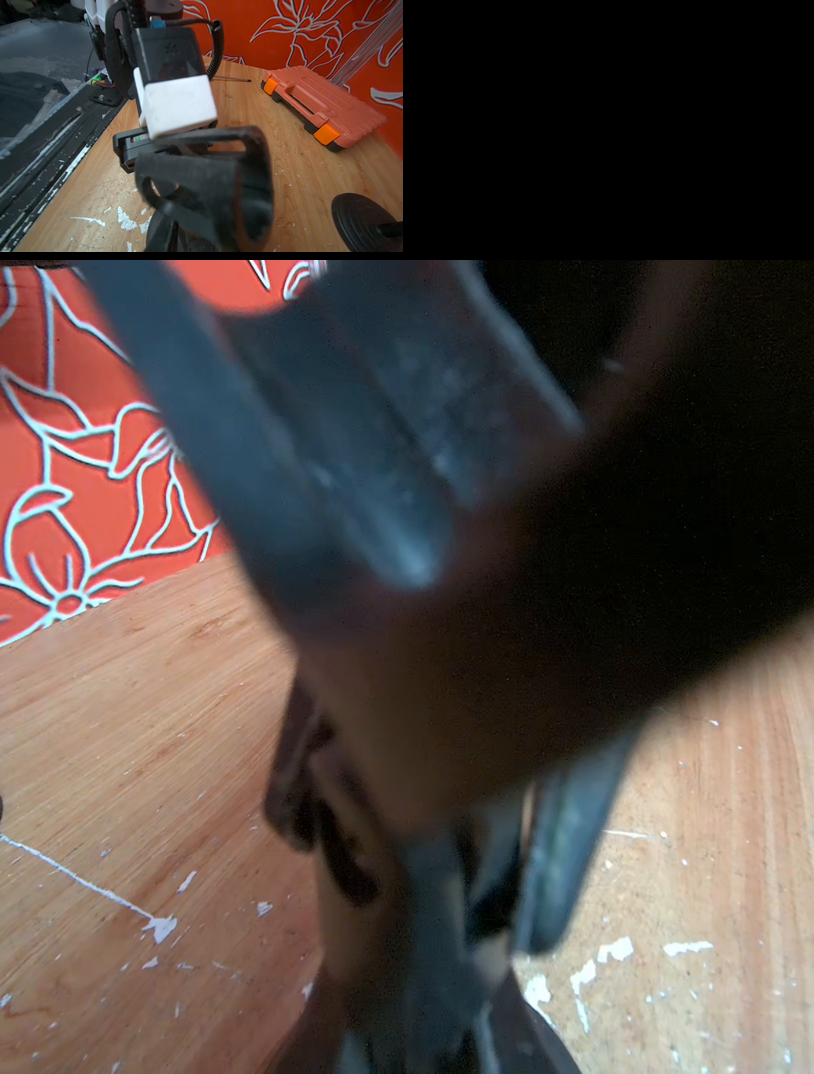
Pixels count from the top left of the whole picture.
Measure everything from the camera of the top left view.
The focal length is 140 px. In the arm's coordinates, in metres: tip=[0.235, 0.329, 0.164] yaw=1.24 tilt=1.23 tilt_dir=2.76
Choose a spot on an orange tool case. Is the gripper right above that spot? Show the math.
Orange tool case: at (316, 109)
Going straight down, the gripper lands at: (181, 237)
Gap right in the picture ≈ 0.327 m
Gap up in the picture ≈ 0.255 m
Picture right, in the arm's axes = (cos(yaw), sin(yaw)) = (cos(1.24), sin(1.24)) = (0.325, 0.946)
Picture up, in the arm's axes = (-sin(yaw), cos(yaw)) = (-0.946, 0.325)
Move = gap right * picture right + gap up * picture up = 0.327 * (0.325, 0.946) + 0.255 * (-0.946, 0.325) = (-0.135, 0.392) m
New position = tip + move = (0.235, 0.329) + (-0.135, 0.392) = (0.100, 0.721) m
Distance to move = sqrt((-0.135)^2 + 0.392^2) = 0.415 m
Lined up (within 0.02 m)? 0.415 >= 0.02, so no
